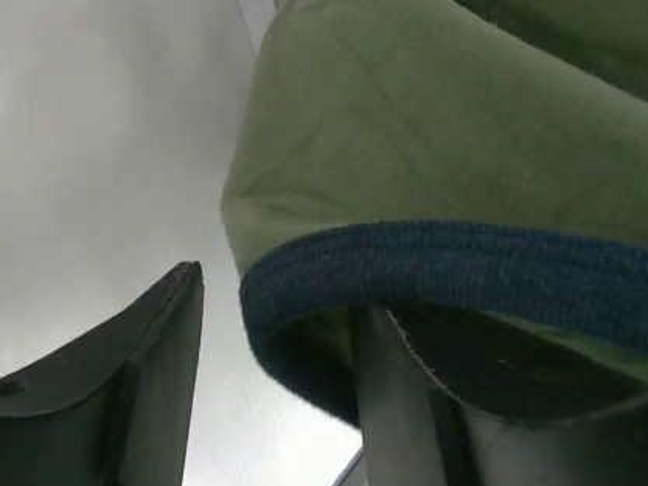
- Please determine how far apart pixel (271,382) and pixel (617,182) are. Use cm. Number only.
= 20.4
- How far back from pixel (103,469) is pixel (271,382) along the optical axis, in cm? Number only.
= 20.2
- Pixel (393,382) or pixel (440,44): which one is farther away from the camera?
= pixel (440,44)
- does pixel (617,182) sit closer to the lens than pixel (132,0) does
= Yes.
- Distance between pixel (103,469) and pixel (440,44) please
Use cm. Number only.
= 10.7
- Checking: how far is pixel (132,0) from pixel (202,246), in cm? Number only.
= 9.9
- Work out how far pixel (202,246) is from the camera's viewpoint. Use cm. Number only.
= 24.7
